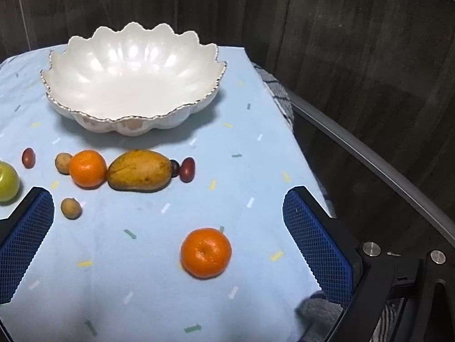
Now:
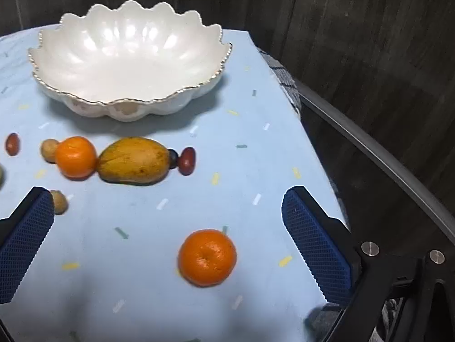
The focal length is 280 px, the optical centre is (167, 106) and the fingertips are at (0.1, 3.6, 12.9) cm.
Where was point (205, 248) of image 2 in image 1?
[203, 243]
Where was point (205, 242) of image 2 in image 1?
[203, 238]
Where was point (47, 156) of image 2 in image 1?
[61, 168]
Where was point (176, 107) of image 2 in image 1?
[176, 122]
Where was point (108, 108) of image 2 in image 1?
[115, 125]
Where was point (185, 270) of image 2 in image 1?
[186, 264]
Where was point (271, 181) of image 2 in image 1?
[262, 186]
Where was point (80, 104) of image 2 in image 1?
[90, 121]
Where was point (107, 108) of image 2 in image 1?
[114, 124]
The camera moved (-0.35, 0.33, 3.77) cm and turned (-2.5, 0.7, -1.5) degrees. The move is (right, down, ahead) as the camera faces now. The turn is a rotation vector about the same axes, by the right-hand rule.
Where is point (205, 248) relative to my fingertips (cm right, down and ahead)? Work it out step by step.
In image 1: (203, 243)
Lens distortion: large, but it mostly cancels out here
With the camera's turn undone = (203, 243) rotated by (2.5, -0.7, 1.5) degrees = (195, 229)
Parallax in y = 229 - 248 = -19 px
Pixels from centre = 229 - 106 = 123 px
Depth = (focal length * move down - pixels from centre * move ahead) / parallax = (280 * 0.33 - 123 * 3.77) / (-19) = (92.4 - 463.71) / (-19) = -371.31 / (-19) = 19.5 cm
Right of the camera ≈ 3.0 cm
Down from the camera ≈ 10.9 cm
From the fingertips = (right, down, depth) - fingertips = (3.0, 10.9, 19.5) - (0.1, 3.6, 12.9) = (2.9, 7.3, 6.6) cm
Would closing now pinch that exact spot? no
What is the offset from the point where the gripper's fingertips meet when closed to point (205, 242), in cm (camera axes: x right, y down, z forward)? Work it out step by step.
In image 1: (203, 238)
Lens distortion: large, but it mostly cancels out here
With the camera's turn undone = (203, 238) rotated by (2.5, -0.7, 1.5) degrees = (196, 224)
Parallax in y = 224 - 242 = -18 px
Pixels from centre = 224 - 106 = 118 px
Depth = (focal length * move down - pixels from centre * move ahead) / parallax = (280 * 0.33 - 118 * 3.77) / (-18) = (92.4 - 444.86) / (-18) = -352.46 / (-18) = 19.6 cm
Right of the camera ≈ 2.9 cm
Down from the camera ≈ 10.4 cm
From the fingertips = (right, down, depth) - fingertips = (2.9, 10.4, 19.6) - (0.1, 3.6, 12.9) = (2.8, 6.8, 6.7) cm
Would closing now pinch that exact spot? no
